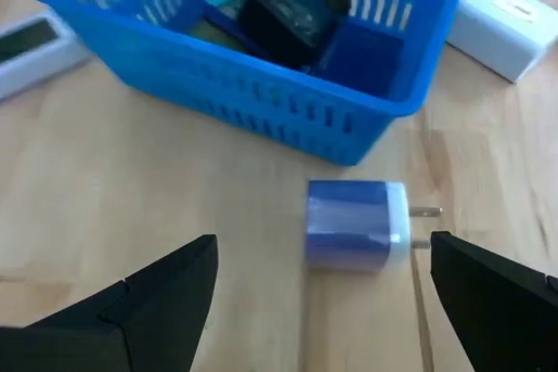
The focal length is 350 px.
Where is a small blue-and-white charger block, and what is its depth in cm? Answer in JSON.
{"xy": [357, 226], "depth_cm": 11.5}
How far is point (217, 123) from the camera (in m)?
0.17
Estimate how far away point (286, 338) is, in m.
0.13
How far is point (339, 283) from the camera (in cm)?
13.6
